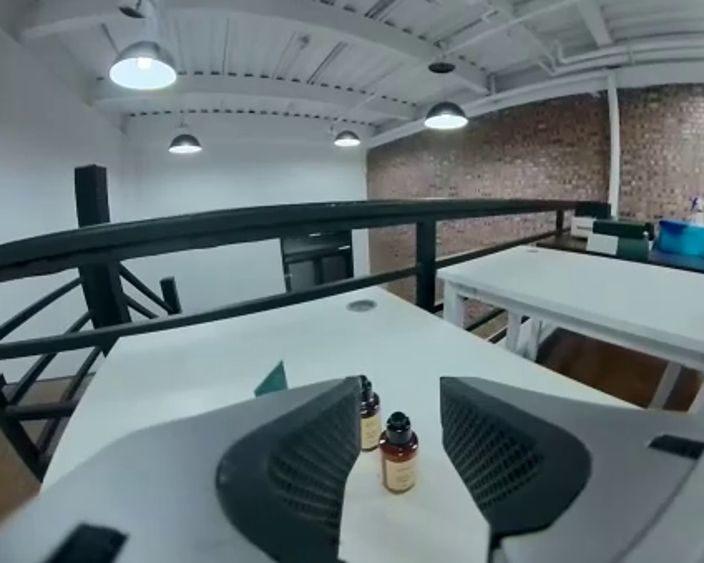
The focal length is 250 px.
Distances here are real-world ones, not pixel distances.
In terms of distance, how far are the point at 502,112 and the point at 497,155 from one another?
27.74 inches

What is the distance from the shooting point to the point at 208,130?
4.36 meters

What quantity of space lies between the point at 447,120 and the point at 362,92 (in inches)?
92.09

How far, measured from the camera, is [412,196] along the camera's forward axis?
510.8 centimetres

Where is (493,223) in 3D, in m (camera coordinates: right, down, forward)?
(2.309, -0.926, 3.607)

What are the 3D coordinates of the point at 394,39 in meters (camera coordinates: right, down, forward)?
(0.368, -2.681, 2.012)

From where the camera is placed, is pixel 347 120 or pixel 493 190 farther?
pixel 347 120

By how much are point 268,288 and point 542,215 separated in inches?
217.86

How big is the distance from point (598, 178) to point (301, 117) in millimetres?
5848

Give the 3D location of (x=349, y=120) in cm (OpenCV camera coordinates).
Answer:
(-16.6, -390.1, 540.2)

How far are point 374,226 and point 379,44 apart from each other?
8.745 feet

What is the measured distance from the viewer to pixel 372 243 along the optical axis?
22.597ft

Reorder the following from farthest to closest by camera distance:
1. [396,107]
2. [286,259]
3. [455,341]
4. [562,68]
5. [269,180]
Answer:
[286,259]
[269,180]
[396,107]
[562,68]
[455,341]

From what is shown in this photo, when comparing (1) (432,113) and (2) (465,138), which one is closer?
(1) (432,113)

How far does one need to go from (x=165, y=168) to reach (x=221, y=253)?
2035mm

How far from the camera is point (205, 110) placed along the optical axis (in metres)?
4.18

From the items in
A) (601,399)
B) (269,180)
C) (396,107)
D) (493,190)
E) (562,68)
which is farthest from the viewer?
(269,180)

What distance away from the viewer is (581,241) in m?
1.04

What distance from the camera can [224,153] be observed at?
462.5cm

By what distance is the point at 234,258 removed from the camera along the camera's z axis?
5.21 metres

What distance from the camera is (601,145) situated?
1.85 meters

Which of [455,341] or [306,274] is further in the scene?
[306,274]

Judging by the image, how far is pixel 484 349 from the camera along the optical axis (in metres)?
0.35
